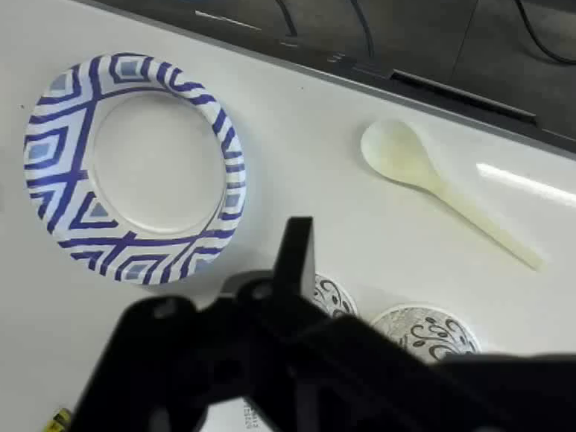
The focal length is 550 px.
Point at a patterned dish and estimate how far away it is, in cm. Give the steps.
Position in the image: (143, 254)
Endpoints: (87, 61), (182, 277)
Span in the image = sqrt((182 - 87)^2 + (277 - 61)^2) = 236 px
Physical span ≈ 14.8 cm
Distance = focal length * physical span / span in the image = 550 * 14.8 / 236 = 34.5 cm
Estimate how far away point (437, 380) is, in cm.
8.1
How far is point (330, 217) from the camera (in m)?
0.370
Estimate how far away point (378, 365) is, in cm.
8.7
